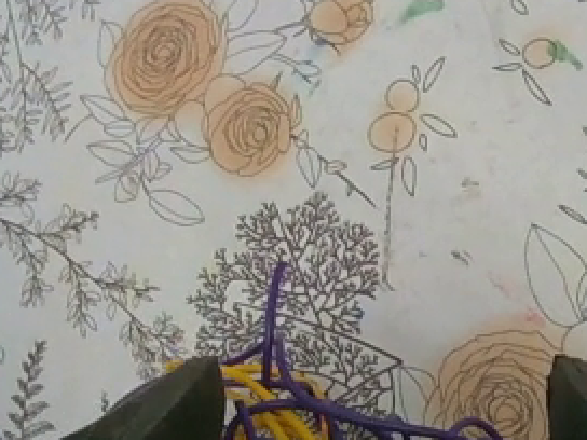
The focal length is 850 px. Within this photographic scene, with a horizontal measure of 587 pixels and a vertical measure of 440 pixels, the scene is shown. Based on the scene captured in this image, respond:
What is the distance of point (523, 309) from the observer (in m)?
0.192

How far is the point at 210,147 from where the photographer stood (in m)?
0.245

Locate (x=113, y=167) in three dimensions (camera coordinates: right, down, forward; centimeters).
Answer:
(-5.2, -1.5, 25.9)

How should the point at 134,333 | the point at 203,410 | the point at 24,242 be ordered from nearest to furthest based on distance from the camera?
the point at 203,410 → the point at 134,333 → the point at 24,242

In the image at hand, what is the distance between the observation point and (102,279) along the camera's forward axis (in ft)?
0.819

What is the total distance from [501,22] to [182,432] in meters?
0.140

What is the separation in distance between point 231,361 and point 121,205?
6.3 cm

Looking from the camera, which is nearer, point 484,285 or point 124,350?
point 484,285

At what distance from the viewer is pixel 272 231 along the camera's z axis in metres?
0.228

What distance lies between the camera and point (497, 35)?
21.4cm

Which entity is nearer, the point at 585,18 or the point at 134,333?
the point at 585,18

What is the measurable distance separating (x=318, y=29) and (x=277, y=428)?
0.365ft

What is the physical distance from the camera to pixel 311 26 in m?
0.240

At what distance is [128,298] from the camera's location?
0.244 m

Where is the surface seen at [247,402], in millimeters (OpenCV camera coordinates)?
(-11, 44, 207)

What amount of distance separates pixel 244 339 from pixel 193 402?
0.096 meters

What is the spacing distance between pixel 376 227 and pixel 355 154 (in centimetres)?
2.1

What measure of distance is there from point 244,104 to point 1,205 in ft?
0.289

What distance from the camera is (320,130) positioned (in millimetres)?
230

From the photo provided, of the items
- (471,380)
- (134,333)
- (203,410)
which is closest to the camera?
(203,410)

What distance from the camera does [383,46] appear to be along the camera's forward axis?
0.748 ft

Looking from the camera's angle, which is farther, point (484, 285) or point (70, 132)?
point (70, 132)

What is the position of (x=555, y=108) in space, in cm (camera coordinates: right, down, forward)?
(6.3, -2.7, 20.1)
